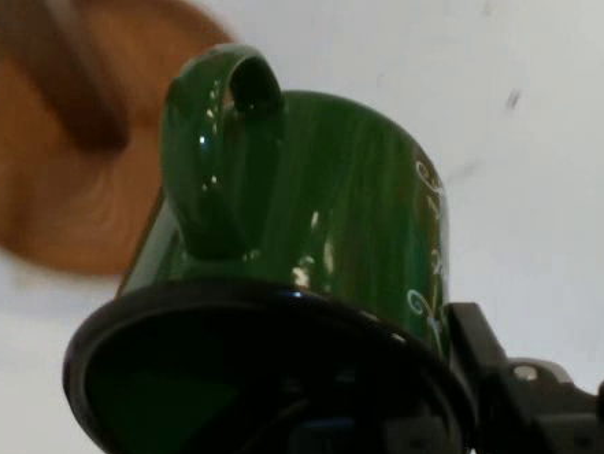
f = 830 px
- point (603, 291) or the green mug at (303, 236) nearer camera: The green mug at (303, 236)
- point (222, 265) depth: 14 cm
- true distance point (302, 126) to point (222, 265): 5 cm
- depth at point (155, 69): 40 cm
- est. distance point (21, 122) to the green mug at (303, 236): 27 cm
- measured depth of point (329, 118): 18 cm
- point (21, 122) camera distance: 38 cm
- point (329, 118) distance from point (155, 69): 24 cm
